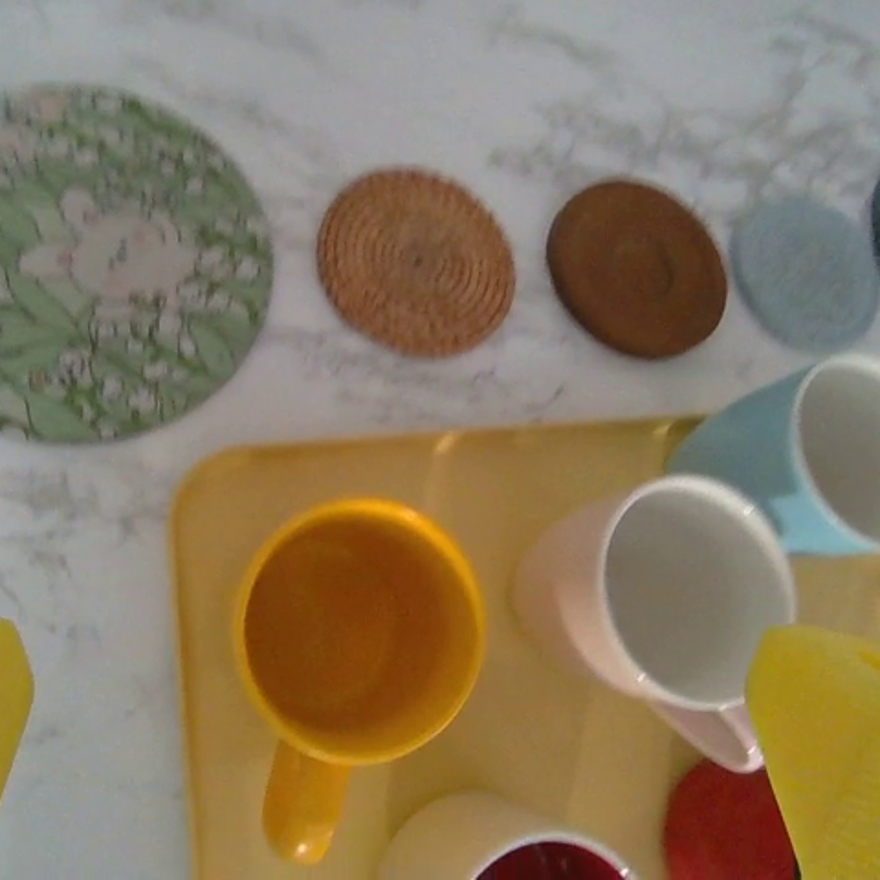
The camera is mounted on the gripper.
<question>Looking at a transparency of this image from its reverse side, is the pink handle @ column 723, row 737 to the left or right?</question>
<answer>Left</answer>
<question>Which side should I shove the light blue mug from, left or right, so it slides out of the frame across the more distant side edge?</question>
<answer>Right</answer>
